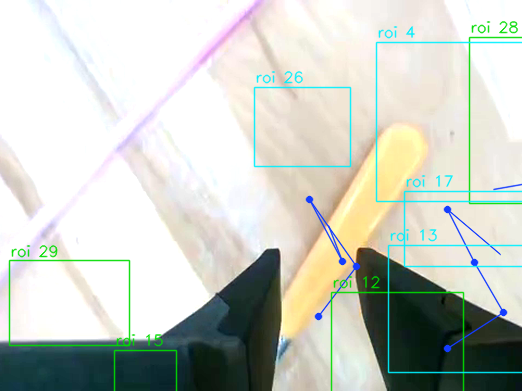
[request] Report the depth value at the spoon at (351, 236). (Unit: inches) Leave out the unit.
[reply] 5.5
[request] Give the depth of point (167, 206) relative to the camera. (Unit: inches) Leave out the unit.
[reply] 5.9
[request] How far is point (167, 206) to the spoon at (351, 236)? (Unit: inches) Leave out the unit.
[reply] 3.0
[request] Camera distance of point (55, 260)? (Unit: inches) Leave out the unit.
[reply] 6.1
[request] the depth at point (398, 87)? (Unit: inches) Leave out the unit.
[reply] 5.5
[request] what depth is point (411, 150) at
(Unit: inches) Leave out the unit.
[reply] 5.4
